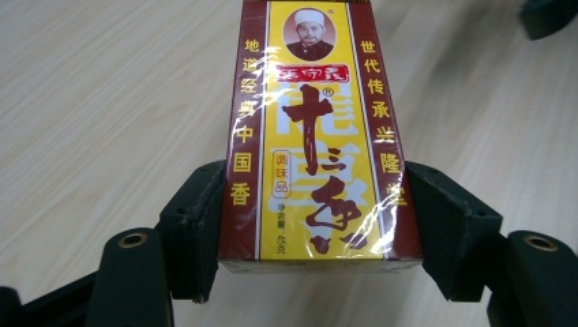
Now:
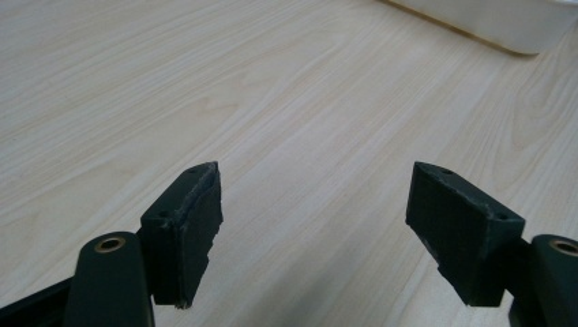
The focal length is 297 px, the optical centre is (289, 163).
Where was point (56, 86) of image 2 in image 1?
[9, 126]
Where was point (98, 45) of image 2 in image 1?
[42, 73]
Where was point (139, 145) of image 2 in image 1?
[99, 168]
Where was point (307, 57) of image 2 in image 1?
hidden
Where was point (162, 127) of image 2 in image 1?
[118, 145]
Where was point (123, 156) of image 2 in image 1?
[85, 182]
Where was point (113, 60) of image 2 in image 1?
[59, 86]
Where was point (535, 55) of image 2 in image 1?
out of view
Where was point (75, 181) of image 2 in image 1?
[46, 217]
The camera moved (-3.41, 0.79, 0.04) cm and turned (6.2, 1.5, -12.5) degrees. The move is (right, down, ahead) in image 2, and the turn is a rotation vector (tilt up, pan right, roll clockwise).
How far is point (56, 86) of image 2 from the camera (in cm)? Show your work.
In image 1: (9, 126)
Lens distortion: small
Corrected for the turn = (9, 126) rotated by (-6.2, -1.5, 12.5) degrees = (11, 97)
Parallax in x = 11 - 56 = -45 px
Pixels from centre = 11 - 289 = -278 px
Depth = (focal length × move right - pixels from centre × move ahead) / parallax = (297 × (-3.41) - (-278) × 0.04) / (-45) = (-1012.77 - (-11.12)) / (-45) = -1001.65 / (-45) = 22.3 cm
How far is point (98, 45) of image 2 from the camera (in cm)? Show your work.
In image 1: (42, 73)
Lens distortion: small
Corrected for the turn = (42, 73) rotated by (-6.2, -1.5, 12.5) degrees = (60, 55)
Parallax in x = 60 - 98 = -38 px
Pixels from centre = 60 - 289 = -229 px
Depth = (focal length × move right - pixels from centre × move ahead) / parallax = (297 × (-3.41) - (-229) × 0.04) / (-38) = (-1012.77 - (-9.16)) / (-38) = -1003.61 / (-38) = 26.4 cm
